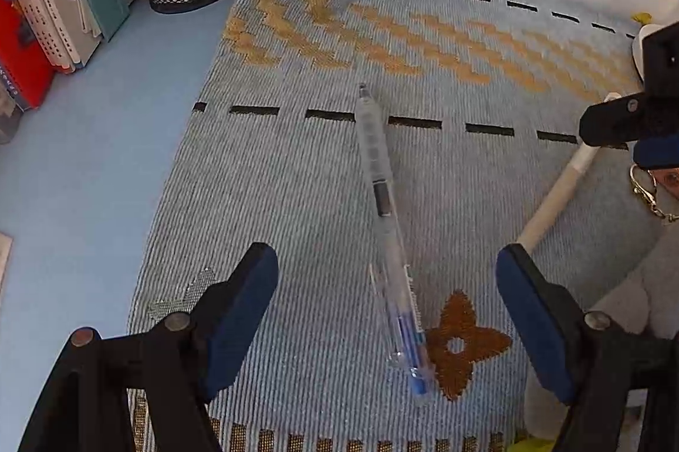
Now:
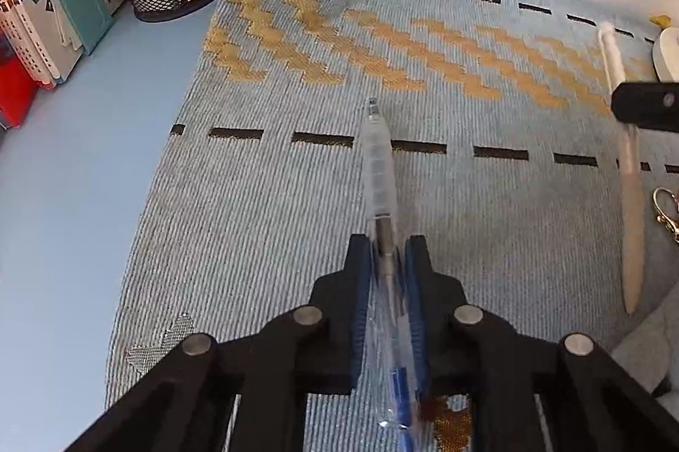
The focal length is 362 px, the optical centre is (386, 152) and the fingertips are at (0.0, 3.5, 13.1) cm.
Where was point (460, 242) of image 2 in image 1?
[455, 202]
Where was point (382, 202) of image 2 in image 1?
[377, 170]
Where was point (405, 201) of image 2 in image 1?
[406, 168]
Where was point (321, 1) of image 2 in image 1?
out of view
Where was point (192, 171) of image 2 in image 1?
[214, 142]
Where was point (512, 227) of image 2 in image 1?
[500, 190]
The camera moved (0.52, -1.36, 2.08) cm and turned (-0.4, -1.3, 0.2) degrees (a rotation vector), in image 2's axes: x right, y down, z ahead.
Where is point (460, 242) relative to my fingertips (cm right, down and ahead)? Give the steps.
In image 1: (455, 202)
Lens distortion: small
With the camera's turn undone = (455, 202) rotated by (0.4, 1.3, -0.2) degrees = (464, 199)
Shift in y = 199 − 242 = -43 px
Pixels from centre = 199 − 152 = 47 px
Depth = (focal length × move down − pixels from centre × move ahead) / shift = (362 × (-1.36) − 47 × 2.08) / (-43) = (-492.32 − 97.76) / (-43) = -590.08 / (-43) = 13.7 cm
Right of the camera = (x − centre x) × depth / focal length = (460 − 386) × 13.7 / 362 = 2.8 cm
Down from the camera = (y − centre y) × depth / focal length = (242 − 152) × 13.7 / 362 = 3.4 cm
From the fingertips = (right, down, depth) − fingertips = (2.8, 3.4, 13.7) − (0.0, 3.5, 13.1) = (2.8, -0.1, 0.6) cm
Would closing now pinch that exact spot? maybe
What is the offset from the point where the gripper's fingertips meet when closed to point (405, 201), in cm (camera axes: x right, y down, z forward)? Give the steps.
In image 1: (406, 168)
Lens distortion: small
With the camera's turn undone = (406, 168) rotated by (0.4, 1.3, -0.2) degrees = (414, 165)
Shift in y = 165 − 201 = -36 px
Pixels from centre = 165 − 152 = 13 px
Depth = (focal length × move down − pixels from centre × move ahead) / shift = (362 × (-1.36) − 13 × 2.08) / (-36) = (-492.32 − 27.04) / (-36) = -519.36 / (-36) = 14.4 cm
Right of the camera = (x − centre x) × depth / focal length = (405 − 386) × 14.4 / 362 = 0.8 cm
Down from the camera = (y − centre y) × depth / focal length = (201 − 152) × 14.4 / 362 = 1.9 cm
From the fingertips = (right, down, depth) − fingertips = (0.8, 1.9, 14.4) − (0.0, 3.5, 13.1) = (0.8, -1.6, 1.3) cm
Would closing now pinch that exact spot? no
